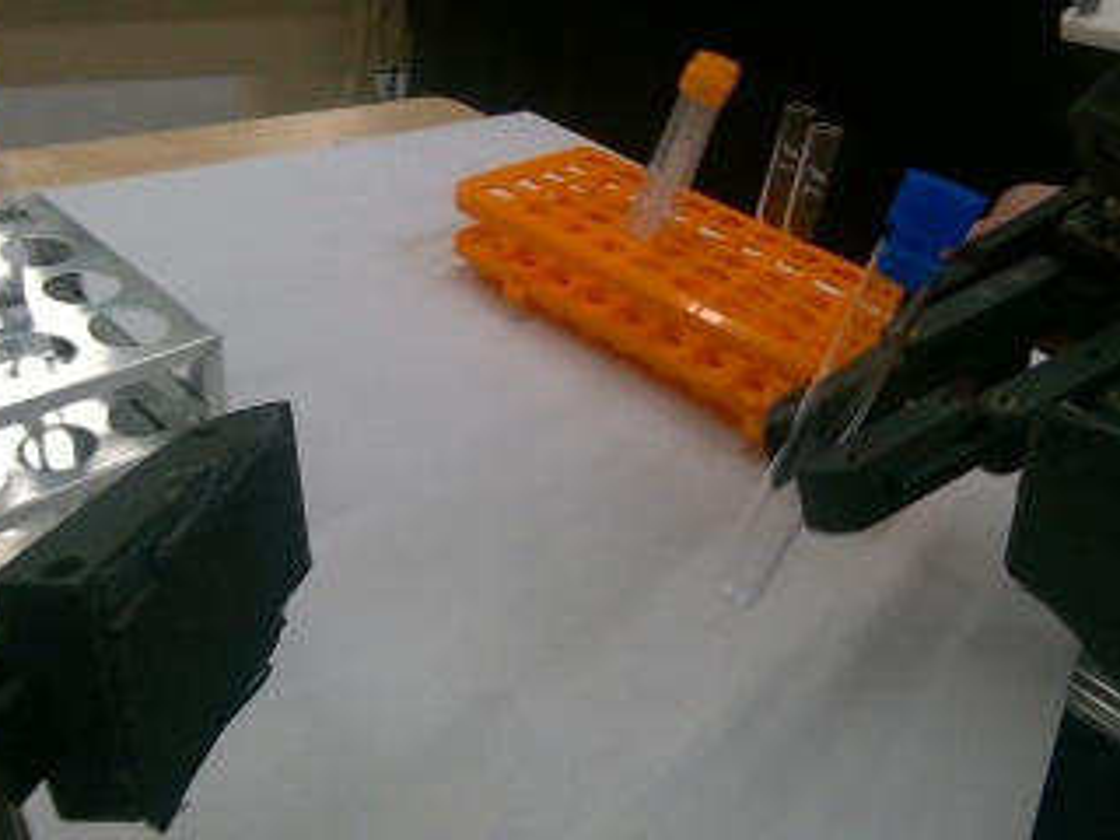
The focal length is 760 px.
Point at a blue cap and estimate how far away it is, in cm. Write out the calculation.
Position in the image: (936, 208)
Edges: (901, 285), (948, 183)
Span in the image = √((948 − 901)² + (285 − 183)²) = 112 px
True span ≈ 2.4 cm
Distance = focal length × true span ÷ span in the image = 760 × 2.4 ÷ 112 = 16.3 cm
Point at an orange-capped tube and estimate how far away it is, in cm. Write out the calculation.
Position in the image: (708, 78)
Edges: (637, 237), (719, 55)
Span in the image = √((719 − 637)² + (237 − 55)²) = 200 px
True span ≈ 8.6 cm
Distance = focal length × true span ÷ span in the image = 760 × 8.6 ÷ 200 = 32.7 cm
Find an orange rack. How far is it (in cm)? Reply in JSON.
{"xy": [715, 302], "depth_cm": 33.8}
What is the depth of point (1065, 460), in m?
0.083
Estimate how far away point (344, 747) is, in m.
0.201
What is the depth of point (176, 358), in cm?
20.1
